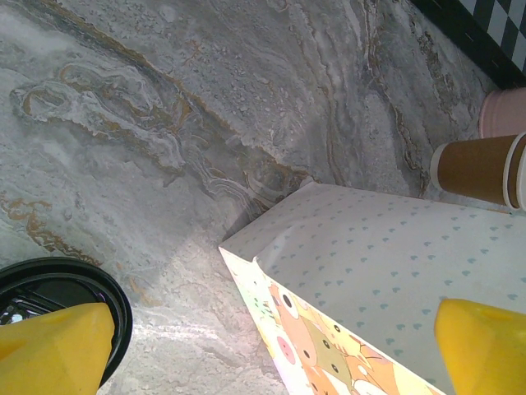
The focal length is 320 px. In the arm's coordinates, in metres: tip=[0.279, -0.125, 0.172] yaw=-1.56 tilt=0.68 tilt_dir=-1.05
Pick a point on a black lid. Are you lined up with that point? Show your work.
Black lid: at (37, 287)
Going straight down, the gripper lands at: (138, 224)
Gap right in the picture: about -0.060 m
Gap up in the picture: about -0.028 m
Picture right, in the arm's axes = (cos(yaw), sin(yaw)) = (cos(-1.56), sin(-1.56)) = (0.011, -1.000)
Picture up, in the arm's axes = (-sin(yaw), cos(yaw)) = (1.000, 0.011)
Move = gap right * picture right + gap up * picture up = -0.060 * (0.011, -1.000) + (-0.028) * (1.000, 0.011) = (-0.029, 0.060) m
Target = tip + move = (0.279, -0.125) + (-0.029, 0.060) = (0.250, -0.065) m
Length of the move = sqrt((-0.029)^2 + 0.060^2) = 0.067 m
Lined up (within 0.02 m)? 0.067 >= 0.02, so no
